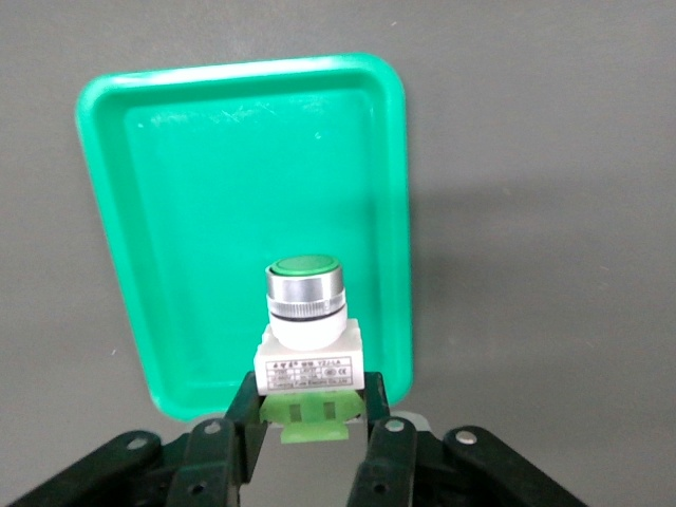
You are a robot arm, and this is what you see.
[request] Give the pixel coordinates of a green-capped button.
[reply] [306, 306]
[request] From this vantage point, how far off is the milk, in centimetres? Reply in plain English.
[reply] I can't tell, because I don't see any milk.
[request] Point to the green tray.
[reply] [190, 211]
